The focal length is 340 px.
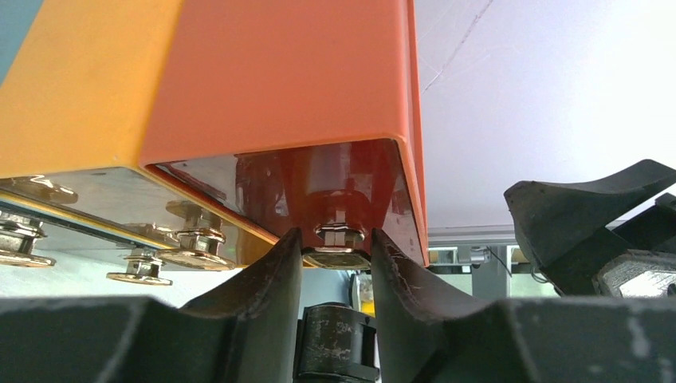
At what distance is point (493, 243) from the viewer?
691 mm

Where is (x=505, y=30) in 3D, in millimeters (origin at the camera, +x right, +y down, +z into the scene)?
(195, -191, 401)

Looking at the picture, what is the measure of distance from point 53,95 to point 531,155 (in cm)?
59.0

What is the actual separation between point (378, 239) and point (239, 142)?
6.1 centimetres

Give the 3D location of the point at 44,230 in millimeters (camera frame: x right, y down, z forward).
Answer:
(-138, 17, 158)

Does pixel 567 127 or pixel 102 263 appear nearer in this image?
pixel 102 263

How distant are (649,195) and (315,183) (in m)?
0.225

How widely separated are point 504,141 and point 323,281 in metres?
0.418

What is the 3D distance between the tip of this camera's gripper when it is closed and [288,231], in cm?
2.3

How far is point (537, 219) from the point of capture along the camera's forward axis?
0.639ft

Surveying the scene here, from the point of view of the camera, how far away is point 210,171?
0.309 feet

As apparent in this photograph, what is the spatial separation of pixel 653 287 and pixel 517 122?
417 mm

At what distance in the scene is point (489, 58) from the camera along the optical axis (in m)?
0.429

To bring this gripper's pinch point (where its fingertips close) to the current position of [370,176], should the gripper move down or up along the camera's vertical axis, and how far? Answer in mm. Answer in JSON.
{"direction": "up", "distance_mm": 22}

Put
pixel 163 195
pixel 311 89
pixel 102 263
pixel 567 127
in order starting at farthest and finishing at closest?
pixel 567 127, pixel 102 263, pixel 163 195, pixel 311 89

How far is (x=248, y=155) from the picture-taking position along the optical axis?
0.085 meters

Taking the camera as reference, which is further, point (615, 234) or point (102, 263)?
point (102, 263)

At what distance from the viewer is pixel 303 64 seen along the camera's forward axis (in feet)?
0.286

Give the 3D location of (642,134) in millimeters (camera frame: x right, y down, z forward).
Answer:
(439, -85, 493)

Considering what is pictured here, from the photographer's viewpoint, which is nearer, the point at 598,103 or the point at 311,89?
the point at 311,89

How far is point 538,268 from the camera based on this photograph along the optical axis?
222mm

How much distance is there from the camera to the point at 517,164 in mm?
561

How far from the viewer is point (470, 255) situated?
2.911 feet

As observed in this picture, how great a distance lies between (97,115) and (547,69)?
1.615ft

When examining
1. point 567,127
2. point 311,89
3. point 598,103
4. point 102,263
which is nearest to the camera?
point 311,89

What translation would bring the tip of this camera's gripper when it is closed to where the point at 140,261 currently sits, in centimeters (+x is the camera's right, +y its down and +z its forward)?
(-11.9, 2.4, 5.7)

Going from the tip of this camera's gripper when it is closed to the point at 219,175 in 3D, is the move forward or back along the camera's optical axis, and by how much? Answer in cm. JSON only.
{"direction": "back", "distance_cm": 5.2}
